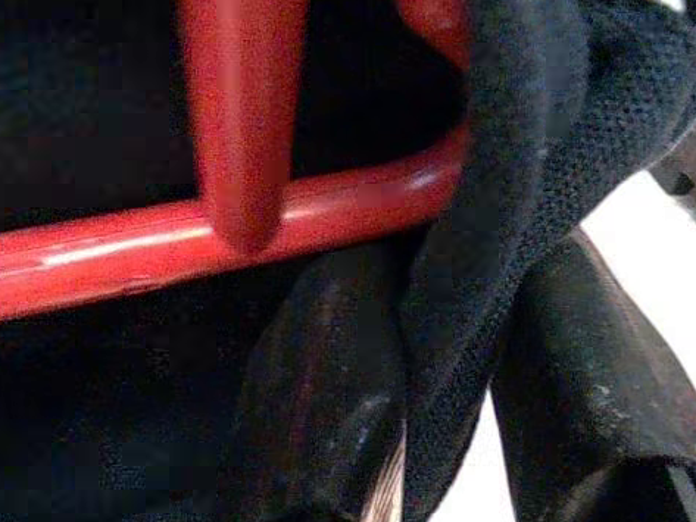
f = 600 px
In terms of distance from the camera, by what margin does the surface at (69, 427) exceed the surface at (565, 266)?
Answer: 4.3 cm
Less than 20 cm from the camera: is that where the surface at (103, 453) is?
Answer: yes
depth from camera for the surface at (89, 66)
Answer: 7.8 cm
Let me check the distance from the surface at (69, 427) to the surface at (89, 66).
Answer: 6.7 cm
Please report the distance between the lens and the surface at (461, 431).
Answer: 7.3 cm
Less than 11 cm from the camera: is that where the surface at (453, 465) is?
Answer: yes
